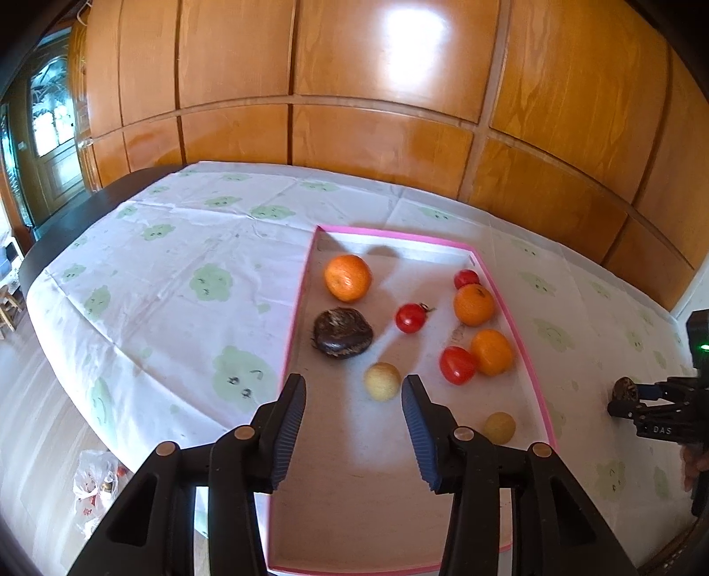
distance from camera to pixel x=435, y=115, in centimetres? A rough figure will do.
about 39 cm
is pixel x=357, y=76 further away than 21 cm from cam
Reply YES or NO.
YES
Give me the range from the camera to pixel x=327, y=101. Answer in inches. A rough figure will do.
about 17 in
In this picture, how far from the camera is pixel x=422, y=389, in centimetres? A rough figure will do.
about 10 cm
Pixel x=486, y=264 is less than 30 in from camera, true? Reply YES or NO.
YES
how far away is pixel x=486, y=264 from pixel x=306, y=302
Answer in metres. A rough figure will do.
about 0.25 m
